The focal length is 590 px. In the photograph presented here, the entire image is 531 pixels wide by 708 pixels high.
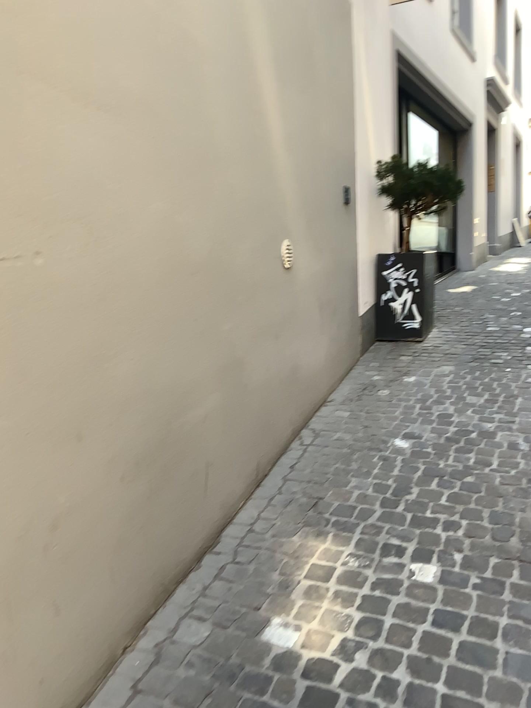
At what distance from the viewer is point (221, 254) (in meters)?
2.40

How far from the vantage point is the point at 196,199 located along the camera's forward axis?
86.4 inches

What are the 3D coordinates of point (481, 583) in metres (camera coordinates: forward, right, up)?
(1.94, 0.71, -0.76)

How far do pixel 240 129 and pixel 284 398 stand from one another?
1.35 meters

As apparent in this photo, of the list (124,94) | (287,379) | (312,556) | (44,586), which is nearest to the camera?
(44,586)

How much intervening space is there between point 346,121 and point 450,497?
9.75 ft

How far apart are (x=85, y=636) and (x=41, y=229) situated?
1.10 m

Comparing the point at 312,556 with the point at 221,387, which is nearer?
the point at 312,556

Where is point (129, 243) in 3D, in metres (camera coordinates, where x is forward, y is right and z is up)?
(1.80, -0.42, 0.33)

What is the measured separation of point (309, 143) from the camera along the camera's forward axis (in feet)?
11.5

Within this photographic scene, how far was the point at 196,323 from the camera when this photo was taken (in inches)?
86.8

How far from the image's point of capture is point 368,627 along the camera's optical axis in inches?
70.3

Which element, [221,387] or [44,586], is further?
[221,387]

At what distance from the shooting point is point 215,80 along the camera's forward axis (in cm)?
233

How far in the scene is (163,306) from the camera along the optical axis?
198cm

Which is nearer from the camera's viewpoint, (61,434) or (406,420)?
(61,434)

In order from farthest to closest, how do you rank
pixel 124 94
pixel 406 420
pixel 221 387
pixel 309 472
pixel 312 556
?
pixel 406 420 → pixel 309 472 → pixel 221 387 → pixel 312 556 → pixel 124 94

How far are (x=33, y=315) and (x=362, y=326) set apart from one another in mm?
3761

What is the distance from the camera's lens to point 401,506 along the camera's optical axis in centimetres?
245

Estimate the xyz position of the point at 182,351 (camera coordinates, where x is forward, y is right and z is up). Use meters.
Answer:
(2.11, -0.30, 0.00)

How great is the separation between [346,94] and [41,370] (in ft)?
11.9

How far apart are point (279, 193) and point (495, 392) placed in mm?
1862

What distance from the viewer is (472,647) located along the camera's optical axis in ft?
5.51
